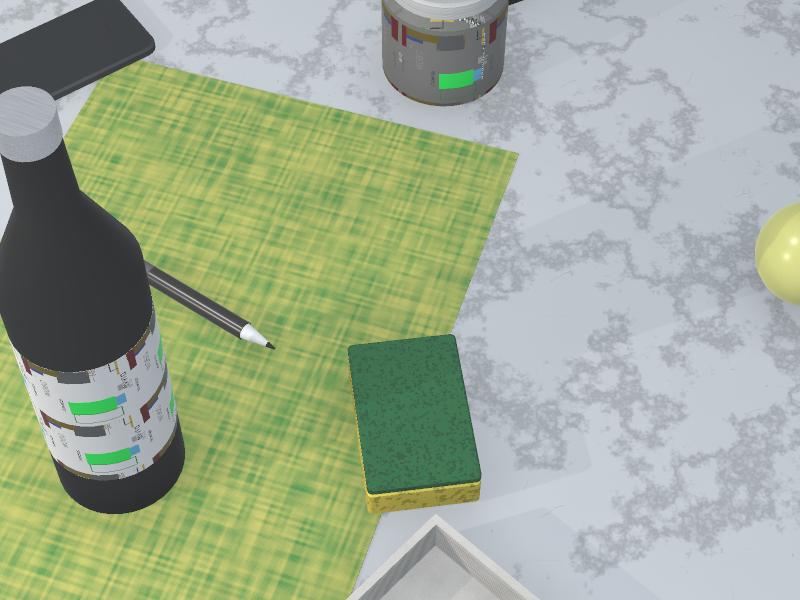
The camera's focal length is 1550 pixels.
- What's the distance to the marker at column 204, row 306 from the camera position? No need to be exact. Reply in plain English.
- Depth: 98 centimetres.
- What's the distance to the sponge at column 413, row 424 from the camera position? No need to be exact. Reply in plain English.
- Depth: 90 centimetres.
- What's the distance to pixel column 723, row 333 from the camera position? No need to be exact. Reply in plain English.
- Depth: 98 centimetres.
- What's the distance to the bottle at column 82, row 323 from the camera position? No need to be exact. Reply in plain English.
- Depth: 75 centimetres.
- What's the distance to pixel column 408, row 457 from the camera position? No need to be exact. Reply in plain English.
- Depth: 89 centimetres.
